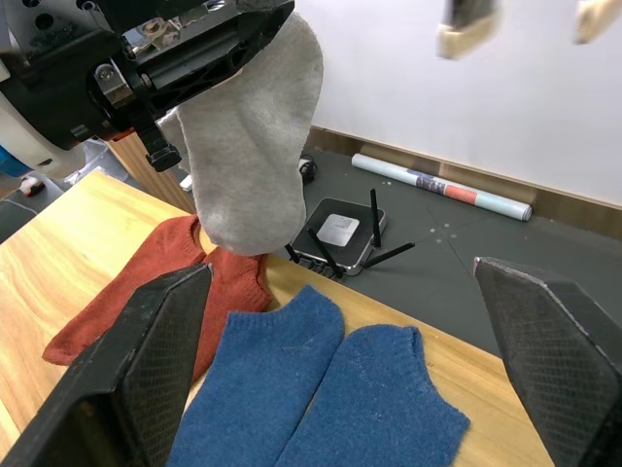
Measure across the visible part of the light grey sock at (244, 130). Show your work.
Real size ≈ 7.9 cm
Opposite edges: (181, 123), (305, 138)
Apparent size = √((305 - 181)² + (138 - 123)²) = 125 px
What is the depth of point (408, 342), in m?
0.28
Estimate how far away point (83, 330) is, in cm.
36.2
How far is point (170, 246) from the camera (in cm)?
41.4
